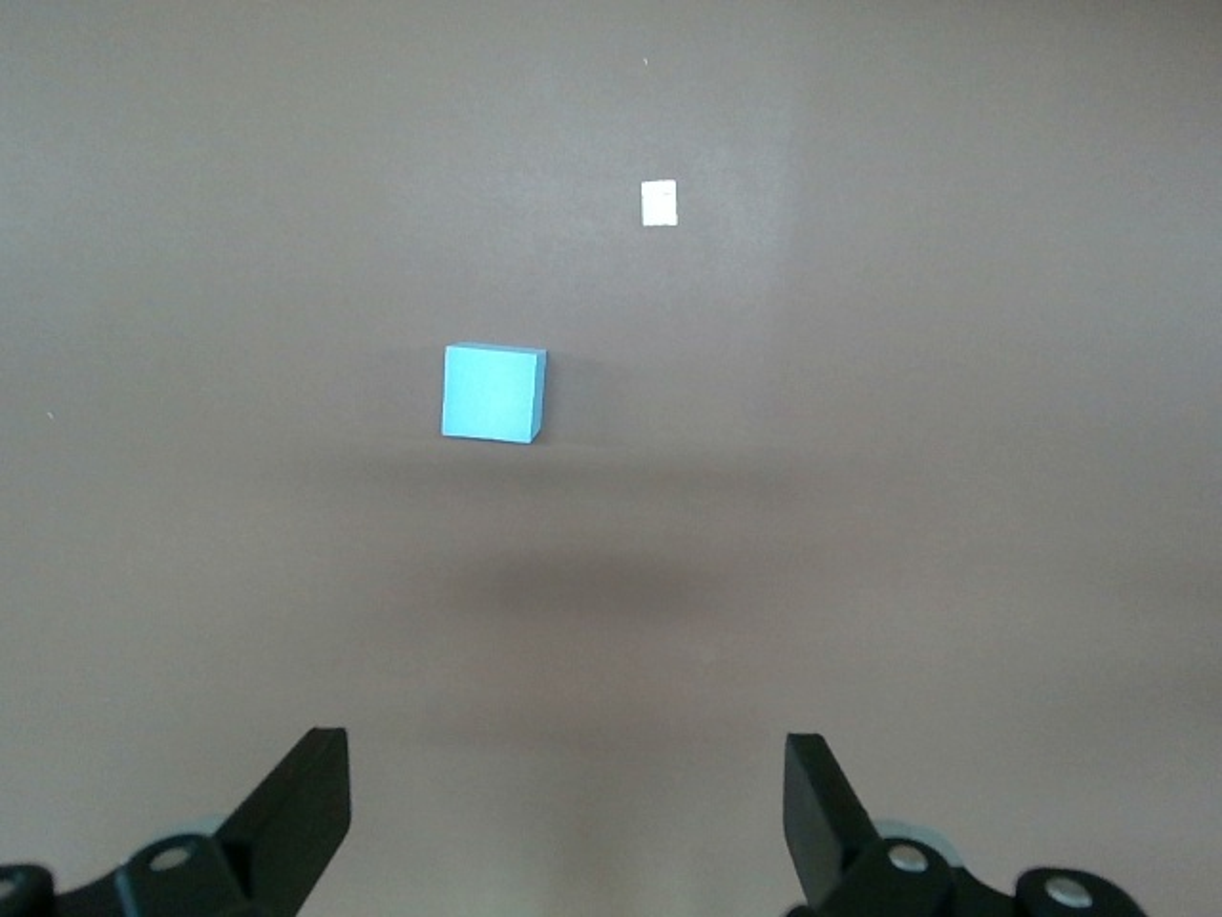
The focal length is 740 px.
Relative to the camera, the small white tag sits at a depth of 52.1 centimeters.
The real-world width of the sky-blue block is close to 6.5 centimeters.
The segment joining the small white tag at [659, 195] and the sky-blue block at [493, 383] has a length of 18.0 centimeters.
